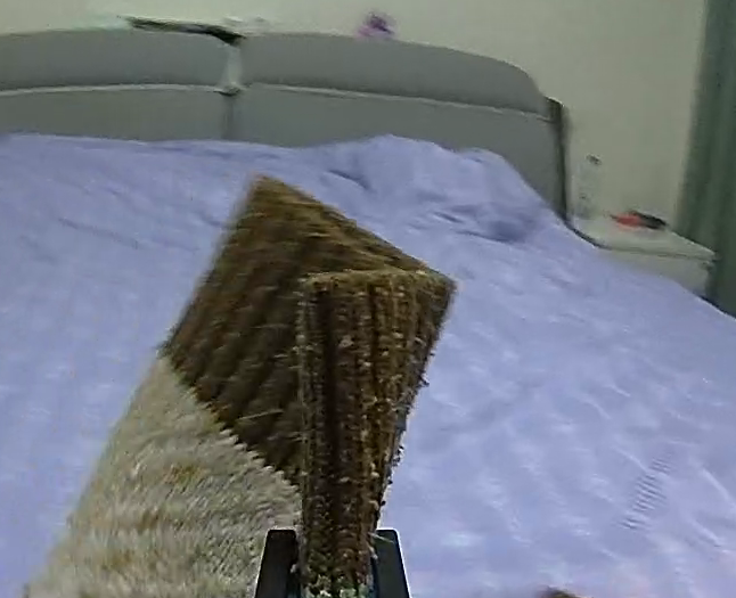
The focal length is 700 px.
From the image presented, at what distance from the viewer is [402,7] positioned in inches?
76.69

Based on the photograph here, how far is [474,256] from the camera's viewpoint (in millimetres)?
1075

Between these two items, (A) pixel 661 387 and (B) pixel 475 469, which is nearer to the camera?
(B) pixel 475 469

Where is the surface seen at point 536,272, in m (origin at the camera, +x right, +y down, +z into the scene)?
(0.261, -0.043, 1.064)

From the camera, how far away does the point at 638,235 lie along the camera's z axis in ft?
7.14

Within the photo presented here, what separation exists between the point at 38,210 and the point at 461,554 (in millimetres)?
1011

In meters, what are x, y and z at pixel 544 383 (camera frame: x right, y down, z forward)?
(0.175, 0.081, 0.673)

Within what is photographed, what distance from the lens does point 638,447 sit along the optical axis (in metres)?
0.58

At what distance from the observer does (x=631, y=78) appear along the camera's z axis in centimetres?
210.8

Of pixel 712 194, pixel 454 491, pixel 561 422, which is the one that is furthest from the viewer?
pixel 712 194

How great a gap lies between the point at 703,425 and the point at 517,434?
0.22m

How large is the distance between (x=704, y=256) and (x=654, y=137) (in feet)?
1.45

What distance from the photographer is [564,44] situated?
2.05m

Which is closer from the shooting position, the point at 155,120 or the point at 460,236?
the point at 460,236

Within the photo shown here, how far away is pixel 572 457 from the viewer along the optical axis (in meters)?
0.55

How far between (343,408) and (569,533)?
1.307 ft

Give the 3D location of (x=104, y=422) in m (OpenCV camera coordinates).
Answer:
(-0.206, 0.094, 0.513)

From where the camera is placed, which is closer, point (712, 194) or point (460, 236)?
point (460, 236)

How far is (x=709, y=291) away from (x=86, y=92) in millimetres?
1913

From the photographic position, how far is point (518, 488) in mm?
494

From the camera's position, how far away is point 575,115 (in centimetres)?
213.3

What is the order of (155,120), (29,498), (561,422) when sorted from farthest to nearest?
1. (155,120)
2. (561,422)
3. (29,498)

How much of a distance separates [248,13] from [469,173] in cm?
94.0
